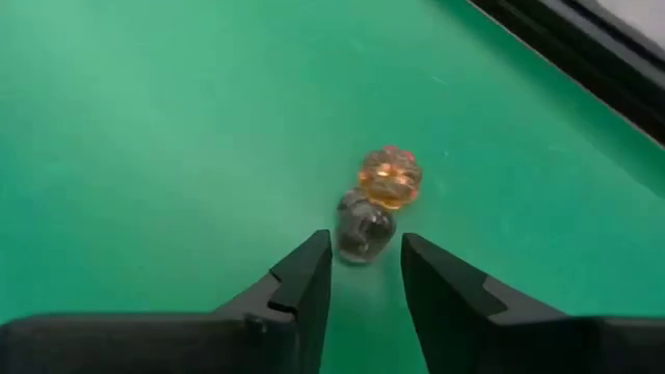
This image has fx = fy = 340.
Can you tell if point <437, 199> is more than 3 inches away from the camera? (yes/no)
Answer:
yes
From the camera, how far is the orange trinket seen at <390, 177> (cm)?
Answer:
12.7 centimetres or so.
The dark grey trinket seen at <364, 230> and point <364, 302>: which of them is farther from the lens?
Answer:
The dark grey trinket seen at <364, 230> is deeper.
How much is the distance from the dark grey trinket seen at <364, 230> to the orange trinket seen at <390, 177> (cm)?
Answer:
Estimated: 2.3 centimetres.
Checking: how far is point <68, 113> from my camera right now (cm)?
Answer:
Its depth is about 13.9 centimetres.
